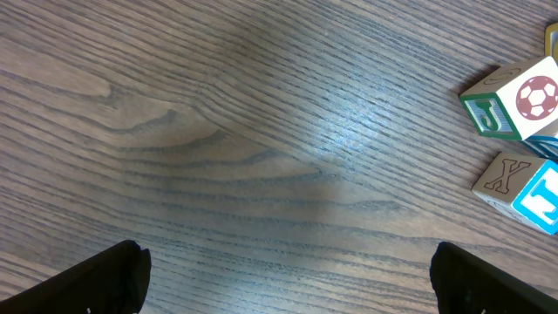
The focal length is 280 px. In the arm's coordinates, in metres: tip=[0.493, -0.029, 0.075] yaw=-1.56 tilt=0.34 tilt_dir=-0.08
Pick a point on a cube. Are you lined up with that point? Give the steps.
Cube: pixel (510, 103)
Going straight down, the gripper lands at: (274, 198)
Error right in the picture ≈ 0.114 m
Error up in the picture ≈ 0.057 m
Picture right, in the arm's axes = (cos(yaw), sin(yaw)) = (cos(-1.56), sin(-1.56)) = (0.011, -1.000)
Picture up, in the arm's axes = (-sin(yaw), cos(yaw)) = (1.000, 0.011)
Move = error right × picture right + error up × picture up = 0.114 × (0.011, -1.000) + 0.057 × (1.000, 0.011) = (0.058, -0.113) m
New position = tip + move = (0.493, -0.029) + (0.058, -0.113) = (0.551, -0.142) m
Distance to move = √(0.058² + (-0.113)²) = 0.127 m
Lined up (within 0.02 m)? 0.127 ≥ 0.02, so no
